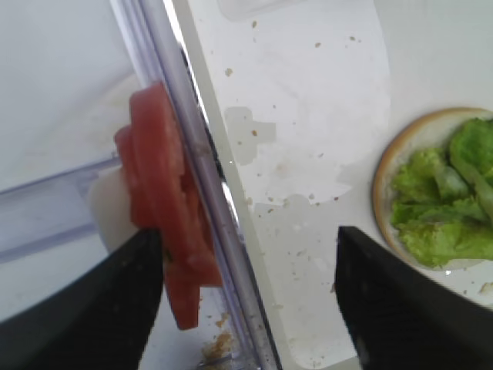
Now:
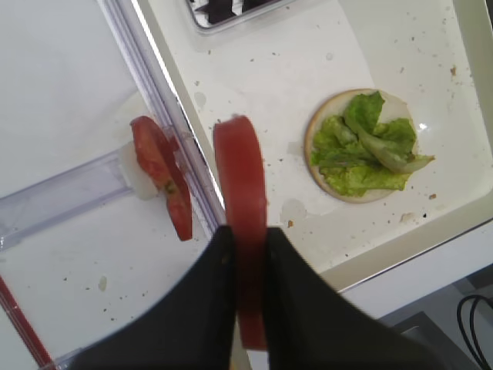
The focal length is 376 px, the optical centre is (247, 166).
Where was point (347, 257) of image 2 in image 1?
hidden
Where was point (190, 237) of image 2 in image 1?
[195, 326]
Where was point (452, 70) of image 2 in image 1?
out of view
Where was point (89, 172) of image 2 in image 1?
[46, 192]
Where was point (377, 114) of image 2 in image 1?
out of view
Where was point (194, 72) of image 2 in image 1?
[226, 53]
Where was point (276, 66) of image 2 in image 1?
[351, 59]
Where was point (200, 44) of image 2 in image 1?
[238, 8]
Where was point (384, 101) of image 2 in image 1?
out of view
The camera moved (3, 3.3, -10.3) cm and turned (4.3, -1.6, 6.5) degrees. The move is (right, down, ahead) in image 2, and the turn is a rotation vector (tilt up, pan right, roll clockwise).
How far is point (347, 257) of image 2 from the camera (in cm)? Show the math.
Same point in image 1: hidden, so can't triangulate
Estimated depth ≈ 33.8 cm
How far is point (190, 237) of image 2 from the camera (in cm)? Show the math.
Same point in image 1: (195, 326)
Lens distortion: small
With the camera's turn undone = (195, 326) rotated by (-4.3, 1.6, -6.5) degrees = (225, 364)
Parallax in y = 364 - 237 = 127 px
Pixels from centre = 364 - 166 = 198 px
Depth = (focal length × move down - pixels from centre × move ahead) / parallax = (376 × 3.3 - 198 × (-10.3)) / 127 = (1240.8 - (-2039.4)) / 127 = 3280.2 / 127 = 25.8 cm
